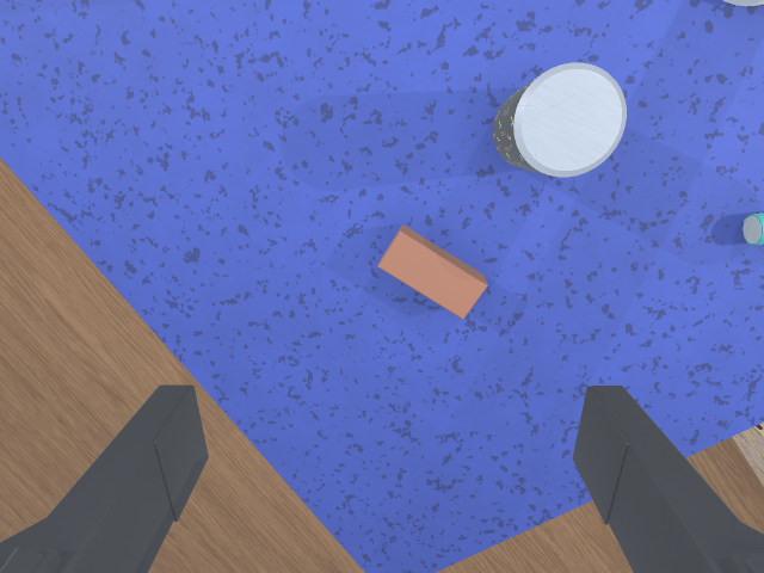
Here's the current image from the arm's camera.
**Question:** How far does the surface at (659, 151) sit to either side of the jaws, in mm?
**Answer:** Just about 227 millimetres right.

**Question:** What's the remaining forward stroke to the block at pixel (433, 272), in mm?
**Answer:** It's 275 millimetres.

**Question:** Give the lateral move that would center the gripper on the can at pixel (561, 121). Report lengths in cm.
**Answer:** 10.4 centimetres right or so.

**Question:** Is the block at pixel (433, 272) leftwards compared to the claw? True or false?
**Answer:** false

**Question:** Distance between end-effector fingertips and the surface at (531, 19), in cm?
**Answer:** 37.1 centimetres.

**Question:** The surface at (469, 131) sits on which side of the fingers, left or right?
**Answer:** Easy: right.

